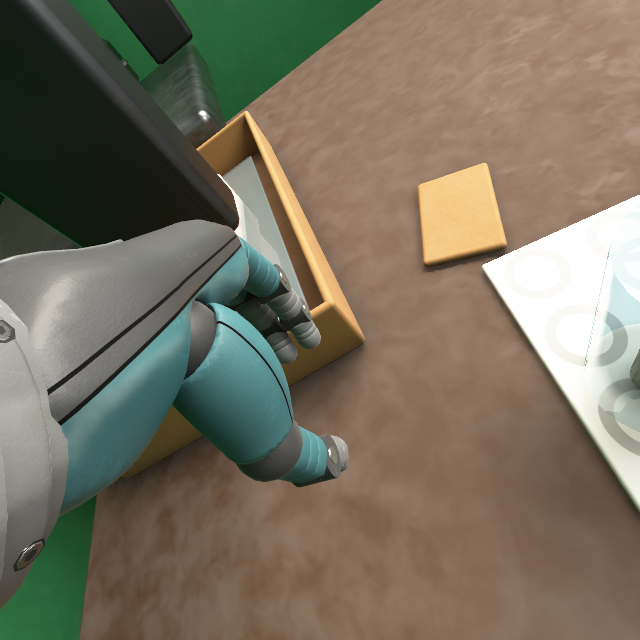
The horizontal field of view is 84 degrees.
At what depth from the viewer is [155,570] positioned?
44.0 cm

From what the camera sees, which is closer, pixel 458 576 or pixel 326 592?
pixel 458 576

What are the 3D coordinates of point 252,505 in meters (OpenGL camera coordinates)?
(-0.080, -0.221, -0.421)

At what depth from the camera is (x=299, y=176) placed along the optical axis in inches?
29.24

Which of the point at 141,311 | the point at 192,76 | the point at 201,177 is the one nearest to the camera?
the point at 141,311

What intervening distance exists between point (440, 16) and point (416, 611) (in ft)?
3.521

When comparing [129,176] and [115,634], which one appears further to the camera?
[115,634]

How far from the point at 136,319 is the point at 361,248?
0.505m

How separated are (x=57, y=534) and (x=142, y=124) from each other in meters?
1.613

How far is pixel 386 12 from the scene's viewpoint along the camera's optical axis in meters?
0.949

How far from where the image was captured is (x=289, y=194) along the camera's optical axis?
1.982 ft

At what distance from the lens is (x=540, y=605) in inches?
10.54

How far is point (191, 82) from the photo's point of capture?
1006mm

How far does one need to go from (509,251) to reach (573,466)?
243mm

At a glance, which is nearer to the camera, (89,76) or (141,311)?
(141,311)

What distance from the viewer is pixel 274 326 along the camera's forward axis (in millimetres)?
200

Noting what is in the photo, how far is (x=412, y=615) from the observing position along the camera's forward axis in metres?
0.300

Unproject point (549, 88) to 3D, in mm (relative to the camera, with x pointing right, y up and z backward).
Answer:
(343, 346, -528)

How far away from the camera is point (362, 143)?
692mm

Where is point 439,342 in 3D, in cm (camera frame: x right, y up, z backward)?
(13.9, -2.6, -41.1)

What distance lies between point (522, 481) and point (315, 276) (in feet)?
0.944

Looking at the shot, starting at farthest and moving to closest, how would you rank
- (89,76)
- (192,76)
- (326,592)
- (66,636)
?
(66,636) → (192,76) → (326,592) → (89,76)

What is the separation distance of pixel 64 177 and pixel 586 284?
52.3cm
